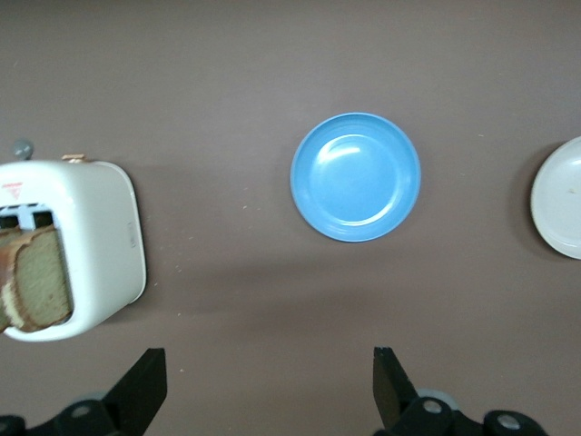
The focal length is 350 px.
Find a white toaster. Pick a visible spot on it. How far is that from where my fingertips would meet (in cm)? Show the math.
Where the fingertips would meet: pixel (271, 354), depth ≈ 16.4 cm
White toaster: pixel (87, 197), depth ≈ 44.5 cm
Forward = object depth - fingertip depth = 44.5 - 16.4 = 28.1 cm
Right of the fingertips ≈ -25.2 cm
Down from the fingertips ≈ -9.3 cm
Total distance = sqrt(forward^2 + right^2 + down^2) = sqrt(28.1^2 + (-25.2)^2 + (-9.3)^2) = 38.9 cm
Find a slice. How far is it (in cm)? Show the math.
Location: (33, 276)
Opposite edges: (23, 235), (41, 328)
Span in pixels = sqrt((41 - 23)^2 + (328 - 235)^2) = 95 px
Real span ≈ 10.5 cm
Depth = focal length * real span / span in pixels = 350 * 10.5 / 95 = 38.7 cm
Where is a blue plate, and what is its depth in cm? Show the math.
Location: (356, 176)
Opposite edges: (290, 177), (419, 177)
Span in pixels = 419 - 290 = 129 px
Real span ≈ 19.9 cm
Depth = focal length * real span / span in pixels = 350 * 19.9 / 129 = 54.0 cm
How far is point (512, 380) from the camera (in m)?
0.61
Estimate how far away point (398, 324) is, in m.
0.59
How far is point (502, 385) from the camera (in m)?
0.61
